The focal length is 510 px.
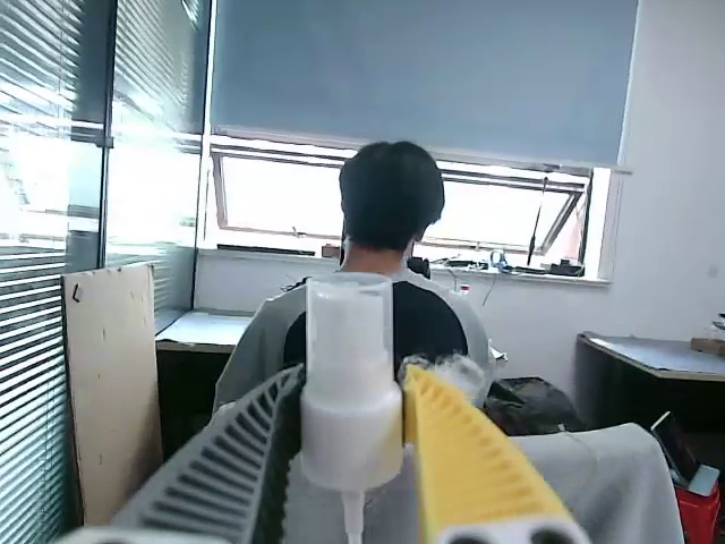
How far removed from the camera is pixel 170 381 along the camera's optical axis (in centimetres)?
186.8

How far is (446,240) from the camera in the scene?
268.3 centimetres

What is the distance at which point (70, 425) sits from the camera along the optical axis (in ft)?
3.715

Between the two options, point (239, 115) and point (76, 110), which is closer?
point (76, 110)

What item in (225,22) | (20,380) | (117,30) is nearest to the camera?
(20,380)

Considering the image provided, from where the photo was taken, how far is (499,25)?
2359 mm

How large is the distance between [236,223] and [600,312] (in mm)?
1875

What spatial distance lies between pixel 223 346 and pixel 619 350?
1.695 metres

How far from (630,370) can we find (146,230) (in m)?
2.167

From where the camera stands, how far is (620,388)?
2458mm

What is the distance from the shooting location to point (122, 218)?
1.533 metres

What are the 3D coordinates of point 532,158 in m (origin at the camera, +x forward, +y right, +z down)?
(2.445, 0.812, -0.552)

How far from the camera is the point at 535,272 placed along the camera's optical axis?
8.268ft

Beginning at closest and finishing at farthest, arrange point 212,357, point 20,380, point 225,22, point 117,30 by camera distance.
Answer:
point 20,380, point 117,30, point 212,357, point 225,22

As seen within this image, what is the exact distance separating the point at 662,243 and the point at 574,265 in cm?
42.1

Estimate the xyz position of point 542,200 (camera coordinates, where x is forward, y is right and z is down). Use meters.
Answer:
(2.653, 0.928, -0.382)

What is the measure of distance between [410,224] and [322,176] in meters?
1.677

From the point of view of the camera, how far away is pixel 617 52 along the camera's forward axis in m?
2.381

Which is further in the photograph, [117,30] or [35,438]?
[117,30]

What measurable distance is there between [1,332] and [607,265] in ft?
8.057

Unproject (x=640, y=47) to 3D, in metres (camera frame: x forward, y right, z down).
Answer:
(2.415, 1.310, -1.069)

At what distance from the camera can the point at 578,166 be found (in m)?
2.458

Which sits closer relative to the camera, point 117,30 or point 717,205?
point 117,30
